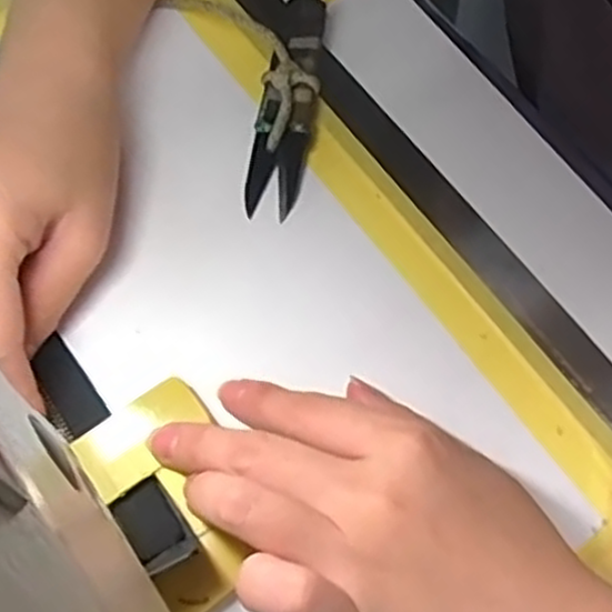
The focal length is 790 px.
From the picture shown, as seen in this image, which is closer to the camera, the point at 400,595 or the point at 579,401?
the point at 400,595

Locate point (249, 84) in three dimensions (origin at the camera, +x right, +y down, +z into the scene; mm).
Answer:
(-24, -96, 346)

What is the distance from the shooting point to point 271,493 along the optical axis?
22.3 cm

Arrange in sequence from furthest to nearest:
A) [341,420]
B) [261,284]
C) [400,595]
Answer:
1. [261,284]
2. [341,420]
3. [400,595]

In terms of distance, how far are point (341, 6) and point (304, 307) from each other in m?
0.153

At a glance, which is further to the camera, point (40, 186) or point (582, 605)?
point (40, 186)

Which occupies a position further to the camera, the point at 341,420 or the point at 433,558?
the point at 341,420

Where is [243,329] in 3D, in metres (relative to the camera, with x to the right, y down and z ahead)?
(-0.023, 0.009, 0.303)

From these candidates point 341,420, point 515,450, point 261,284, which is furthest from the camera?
point 261,284

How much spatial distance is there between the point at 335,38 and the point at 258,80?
0.043 m

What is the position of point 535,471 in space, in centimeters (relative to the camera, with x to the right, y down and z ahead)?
(8.1, 5.8, 27.2)

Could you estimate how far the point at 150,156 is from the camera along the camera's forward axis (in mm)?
325

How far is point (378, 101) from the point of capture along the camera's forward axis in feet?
1.120

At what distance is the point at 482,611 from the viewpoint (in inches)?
8.22

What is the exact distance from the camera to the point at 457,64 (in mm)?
349

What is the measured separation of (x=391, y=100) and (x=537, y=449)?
6.37 inches

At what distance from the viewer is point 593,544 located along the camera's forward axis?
0.259 meters

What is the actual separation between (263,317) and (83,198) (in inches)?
3.03

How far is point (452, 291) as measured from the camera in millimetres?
303

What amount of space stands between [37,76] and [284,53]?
10.1cm

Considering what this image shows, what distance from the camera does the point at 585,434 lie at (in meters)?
0.275

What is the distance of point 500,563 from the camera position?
0.700 feet

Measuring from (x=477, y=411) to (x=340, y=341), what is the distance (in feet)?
0.188
